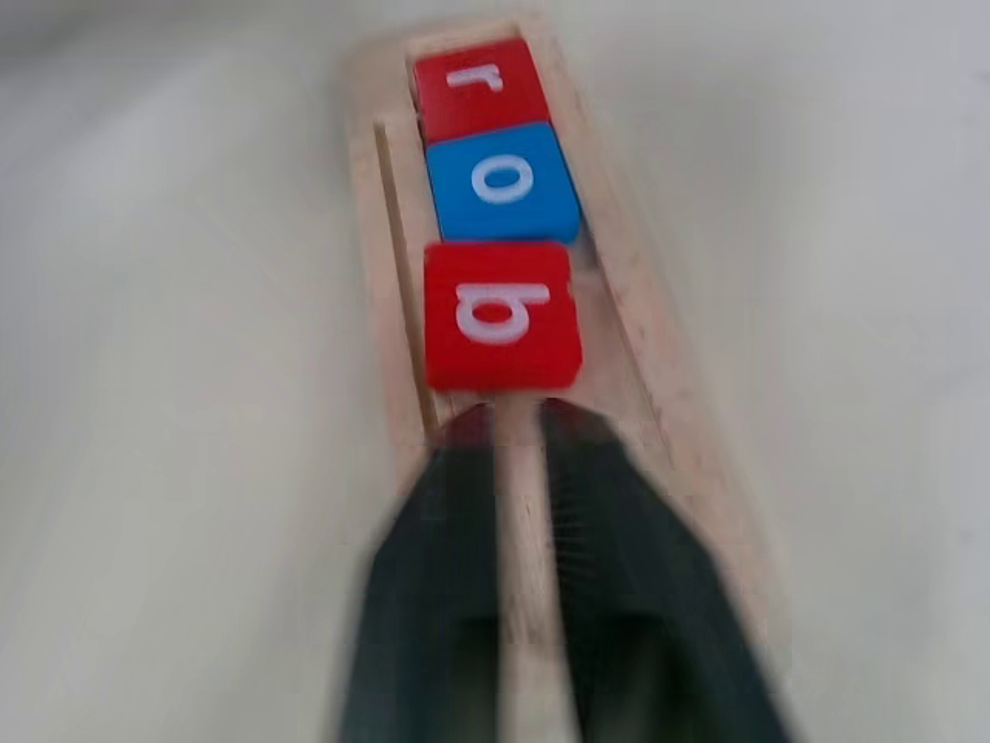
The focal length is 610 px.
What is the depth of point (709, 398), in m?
0.124
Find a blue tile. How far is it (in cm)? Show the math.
Location: (500, 184)
Opposite edges: (435, 204), (570, 179)
Apparent size = √((570 − 435)² + (204 − 179)²) = 137 px
Actual size ≈ 2.9 cm
Distance from the camera = focal length × actual size ÷ apparent size = 610 × 2.9 ÷ 137 = 12.9 cm
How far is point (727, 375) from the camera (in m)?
0.128
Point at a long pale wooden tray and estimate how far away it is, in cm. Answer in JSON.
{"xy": [638, 380], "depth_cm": 11.8}
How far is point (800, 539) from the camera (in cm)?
11.3
